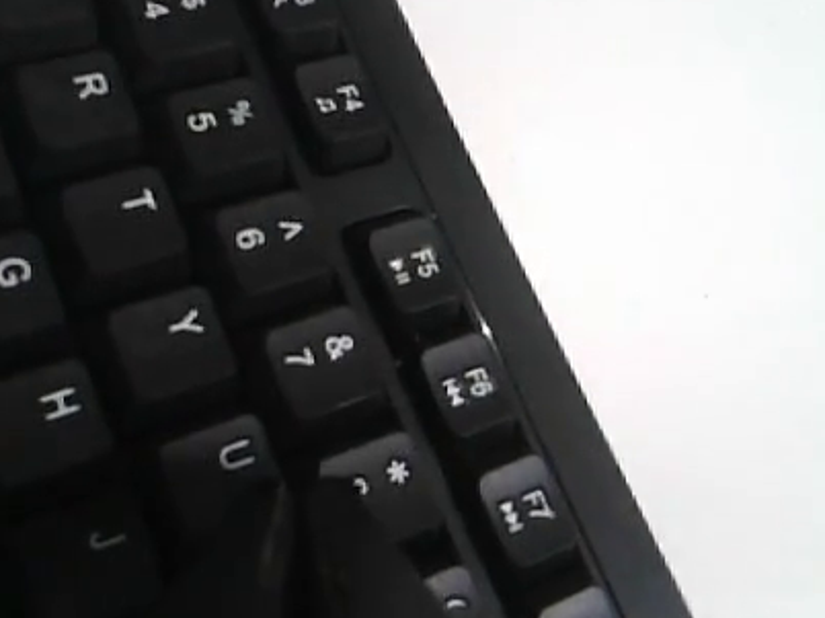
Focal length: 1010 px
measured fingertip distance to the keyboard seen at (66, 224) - 2.3 inches.
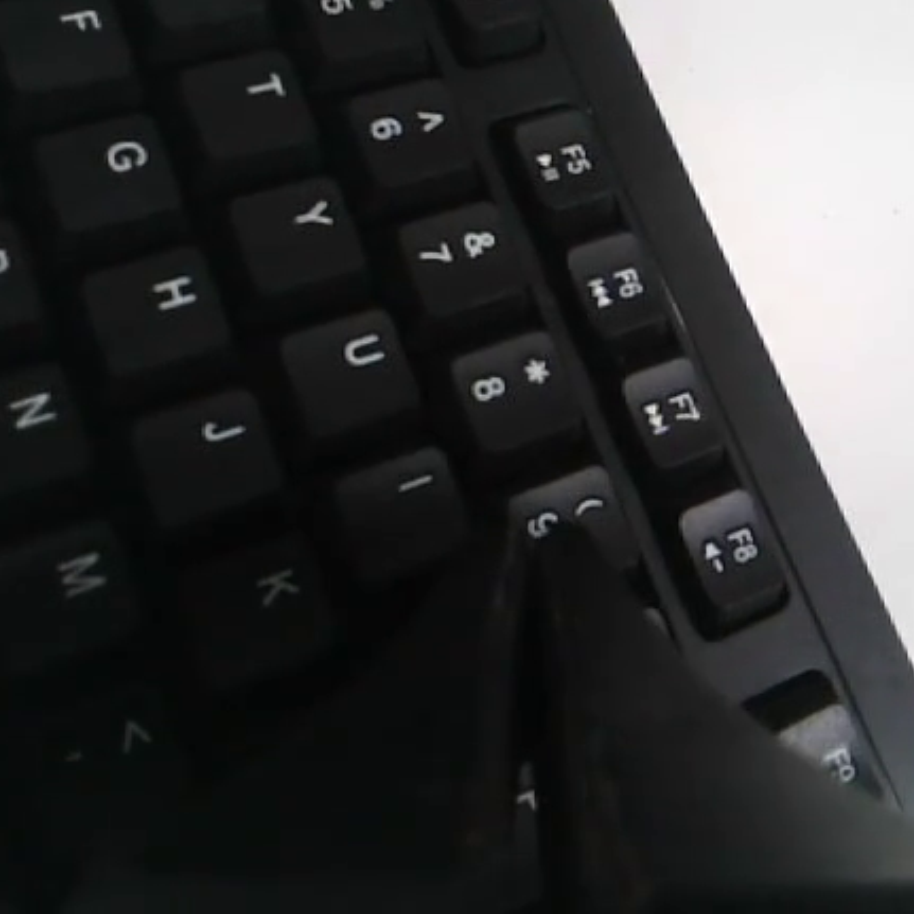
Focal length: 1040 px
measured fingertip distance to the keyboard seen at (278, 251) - 2.3 inches.
